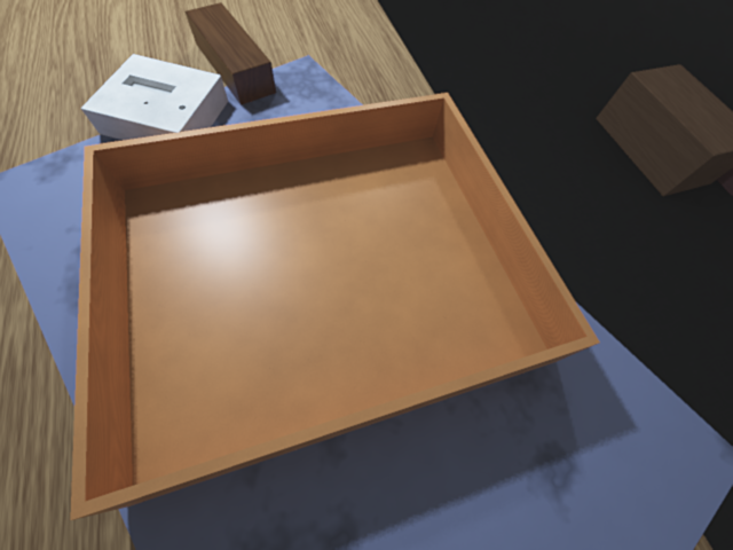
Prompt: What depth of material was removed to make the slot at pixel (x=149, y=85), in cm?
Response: Around 0.7 cm.

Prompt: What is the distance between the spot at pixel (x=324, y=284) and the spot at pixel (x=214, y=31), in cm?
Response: Around 29.8 cm.

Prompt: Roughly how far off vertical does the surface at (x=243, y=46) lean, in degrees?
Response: Around 90 degrees.

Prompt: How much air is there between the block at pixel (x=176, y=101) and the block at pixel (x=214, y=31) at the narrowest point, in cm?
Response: Around 0.8 cm.

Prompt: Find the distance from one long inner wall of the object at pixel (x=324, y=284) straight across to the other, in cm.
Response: Around 23.0 cm.

